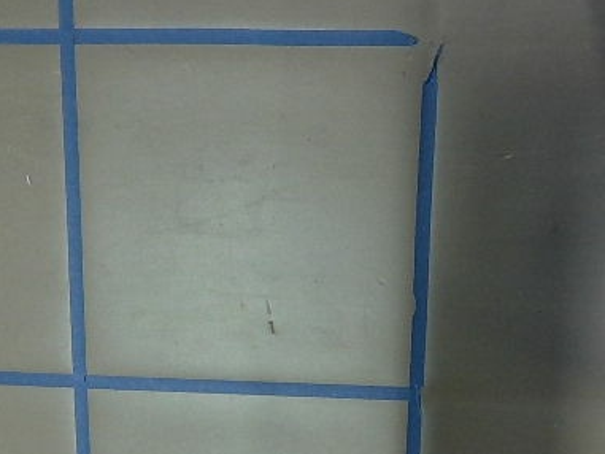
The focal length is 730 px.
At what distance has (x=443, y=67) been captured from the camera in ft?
1.56

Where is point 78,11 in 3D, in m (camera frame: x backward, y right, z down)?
(-0.498, -0.146, -0.140)

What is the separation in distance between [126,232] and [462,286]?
0.23 m

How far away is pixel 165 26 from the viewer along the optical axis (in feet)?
1.62

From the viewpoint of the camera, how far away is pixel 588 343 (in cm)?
48.2

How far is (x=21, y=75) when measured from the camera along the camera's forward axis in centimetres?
50.7

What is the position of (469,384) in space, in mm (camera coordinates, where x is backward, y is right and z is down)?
(-493, 114, 108)

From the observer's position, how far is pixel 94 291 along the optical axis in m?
0.52

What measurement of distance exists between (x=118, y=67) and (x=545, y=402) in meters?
0.36

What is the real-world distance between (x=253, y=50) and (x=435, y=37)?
0.12 m

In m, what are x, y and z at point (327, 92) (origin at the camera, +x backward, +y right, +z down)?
(-0.485, 0.017, -0.087)

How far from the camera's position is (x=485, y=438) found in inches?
19.52

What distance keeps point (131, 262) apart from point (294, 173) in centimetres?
12.9

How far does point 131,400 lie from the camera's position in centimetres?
52.2

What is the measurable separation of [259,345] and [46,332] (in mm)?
152

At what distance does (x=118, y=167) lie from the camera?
0.51m

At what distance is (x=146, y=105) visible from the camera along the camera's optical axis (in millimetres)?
499

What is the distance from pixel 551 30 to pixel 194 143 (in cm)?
24.1
